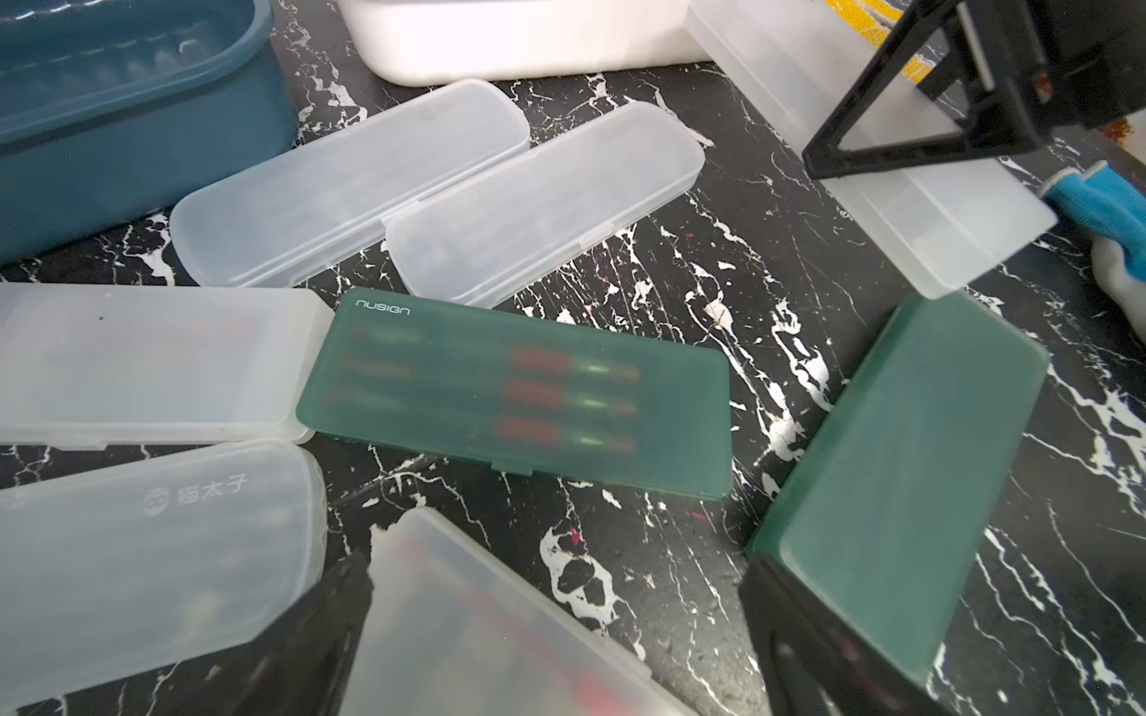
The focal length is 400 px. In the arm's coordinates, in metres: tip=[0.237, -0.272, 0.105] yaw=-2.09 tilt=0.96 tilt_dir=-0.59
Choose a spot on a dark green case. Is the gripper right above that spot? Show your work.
Dark green case: pixel (511, 391)
Where the gripper would land: (539, 574)
Error right in the image ≈ -0.016 m
Error up in the image ≈ 0.073 m
Image right, in the arm's axes = (cos(yaw), sin(yaw)) = (cos(-2.09), sin(-2.09)) = (-0.496, -0.868)
Image up, in the arm's axes = (-sin(yaw), cos(yaw)) = (0.868, -0.496)
Move = error right × image right + error up × image up = -0.016 × (-0.496, -0.868) + 0.073 × (0.868, -0.496) = (0.071, -0.022) m
Goal = tip + move = (0.237, -0.272) + (0.071, -0.022) = (0.308, -0.294) m
Length of the move = √(0.071² + (-0.022)²) = 0.074 m
Lined up (within 0.02 m)? 0.074 ≥ 0.02, so no
